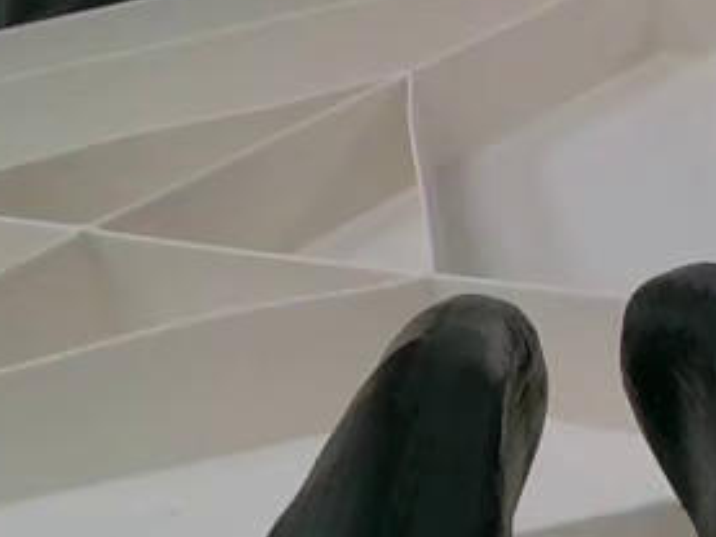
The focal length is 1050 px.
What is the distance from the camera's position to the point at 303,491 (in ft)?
0.241

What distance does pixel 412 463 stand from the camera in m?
0.068

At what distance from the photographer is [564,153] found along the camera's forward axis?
257 millimetres

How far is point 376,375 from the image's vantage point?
8.1 cm

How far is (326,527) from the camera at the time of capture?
6.7cm

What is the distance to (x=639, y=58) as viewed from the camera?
11.87 inches

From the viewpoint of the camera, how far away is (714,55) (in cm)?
30.2
